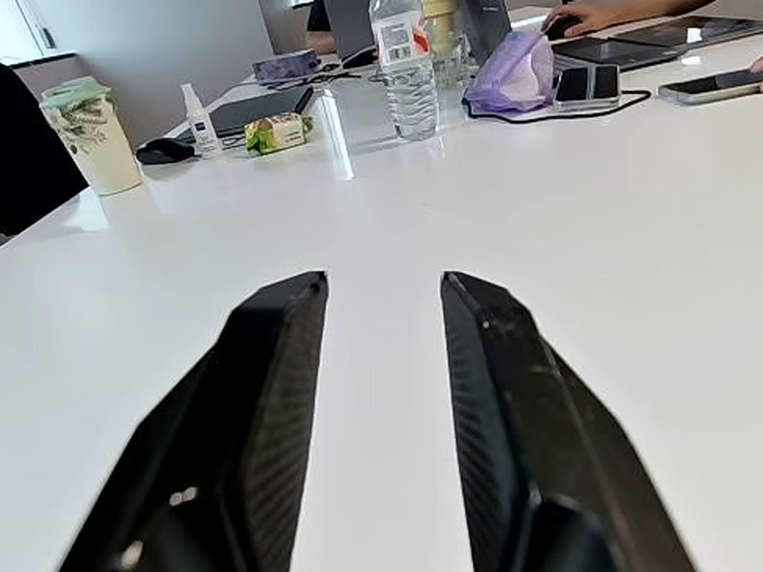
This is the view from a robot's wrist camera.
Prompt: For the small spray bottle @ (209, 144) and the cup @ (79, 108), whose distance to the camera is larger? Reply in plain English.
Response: Between the small spray bottle @ (209, 144) and the cup @ (79, 108), the object deeper in the scene is the small spray bottle.

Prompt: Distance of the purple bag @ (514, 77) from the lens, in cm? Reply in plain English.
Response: In this image, the depth of the purple bag @ (514, 77) is roughly 61.6 cm.

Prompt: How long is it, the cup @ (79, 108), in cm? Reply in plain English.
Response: The longest side of the cup @ (79, 108) is approximately 15.2 cm.

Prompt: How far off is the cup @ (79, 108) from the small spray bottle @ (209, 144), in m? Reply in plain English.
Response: The segment joining the small spray bottle @ (209, 144) and the cup @ (79, 108) has a length of 0.180 m.

